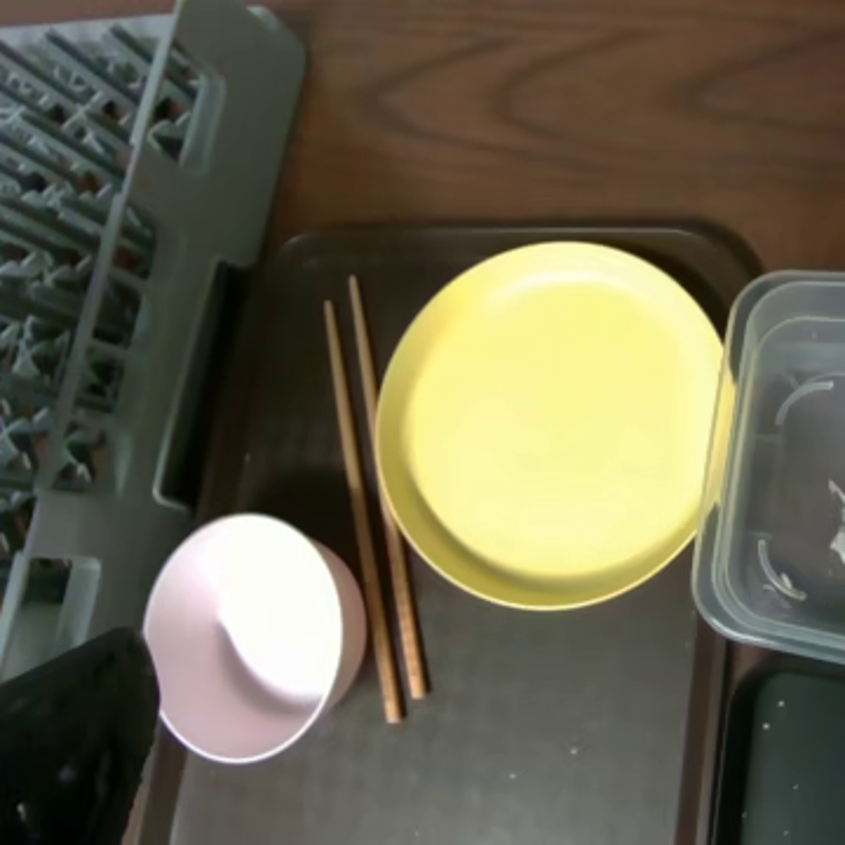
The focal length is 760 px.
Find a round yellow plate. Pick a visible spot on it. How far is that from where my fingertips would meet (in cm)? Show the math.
Where the fingertips would meet: at (519, 698), depth ≈ 9.5 cm
Round yellow plate: at (545, 407), depth ≈ 40.0 cm
Ahead = object depth - fingertip depth = 40.0 - 9.5 = 30.5 cm
Right of the fingertips ≈ 1.3 cm
Down from the fingertips ≈ -4.1 cm
Straight-line distance = √(ahead² + right² + down²) = √(30.5² + 1.3² + (-4.1)²) = 30.8 cm
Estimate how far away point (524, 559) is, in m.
0.39
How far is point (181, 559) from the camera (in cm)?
40.4
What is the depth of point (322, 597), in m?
0.41
